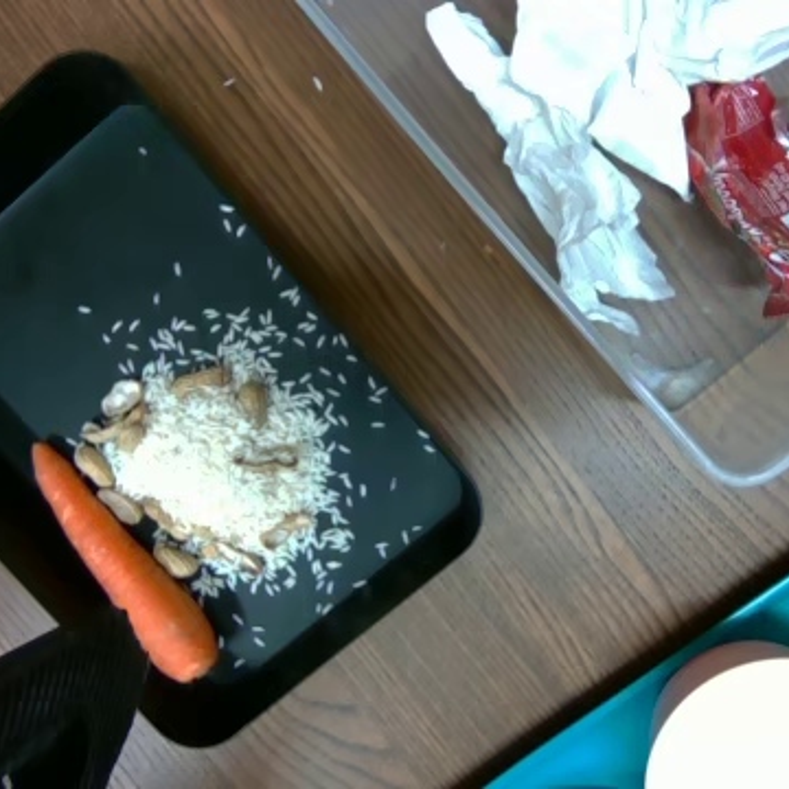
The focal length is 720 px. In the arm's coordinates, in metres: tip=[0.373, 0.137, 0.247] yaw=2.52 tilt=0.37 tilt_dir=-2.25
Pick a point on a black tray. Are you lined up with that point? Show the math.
Black tray: pixel (51, 222)
Where the gripper would land: (468, 419)
Gap right in the picture ≈ -0.195 m
Gap up in the picture ≈ 0.093 m
Picture right, in the arm's axes = (cos(yaw), sin(yaw)) = (cos(2.52), sin(2.52)) = (-0.813, 0.582)
Picture up, in the arm's axes = (-sin(yaw), cos(yaw)) = (-0.582, -0.813)
Move = gap right * picture right + gap up * picture up = -0.195 * (-0.813, 0.582) + 0.093 * (-0.582, -0.813) = (0.104, -0.189) m
New position = tip + move = (0.373, 0.137) + (0.104, -0.189) = (0.477, -0.052) m
Length of the move = sqrt(0.104^2 + (-0.189)^2) = 0.216 m
Lined up (within 0.02 m)? 0.216 >= 0.02, so no
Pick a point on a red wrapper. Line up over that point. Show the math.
Red wrapper: pixel (748, 178)
Where the gripper would land: (468, 419)
Gap right in the picture ≈ 0.122 m
Gap up in the picture ≈ 0.110 m
Picture right, in the arm's axes = (cos(yaw), sin(yaw)) = (cos(2.52), sin(2.52)) = (-0.813, 0.582)
Picture up, in the arm's axes = (-sin(yaw), cos(yaw)) = (-0.582, -0.813)
Move = gap right * picture right + gap up * picture up = 0.122 * (-0.813, 0.582) + 0.110 * (-0.582, -0.813) = (-0.163, -0.018) m
New position = tip + move = (0.373, 0.137) + (-0.163, -0.018) = (0.210, 0.119) m
Length of the move = sqrt((-0.163)^2 + (-0.018)^2) = 0.164 m
Lined up already (within 0.02 m)? 0.164 >= 0.02, so no
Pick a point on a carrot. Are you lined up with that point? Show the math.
Carrot: pixel (174, 632)
Where the gripper would land: (468, 419)
Gap right in the picture ≈ -0.135 m
Gap up in the picture ≈ -0.097 m
Picture right, in the arm's axes = (cos(yaw), sin(yaw)) = (cos(2.52), sin(2.52)) = (-0.813, 0.582)
Picture up, in the arm's axes = (-sin(yaw), cos(yaw)) = (-0.582, -0.813)
Move = gap right * picture right + gap up * picture up = -0.135 * (-0.813, 0.582) + (-0.097) * (-0.582, -0.813) = (0.166, 0.000) m
New position = tip + move = (0.373, 0.137) + (0.166, 0.000) = (0.539, 0.137) m
Length of the move = sqrt(0.166^2 + 0.000^2) = 0.166 m
Lined up (within 0.02 m)? 0.166 >= 0.02, so no
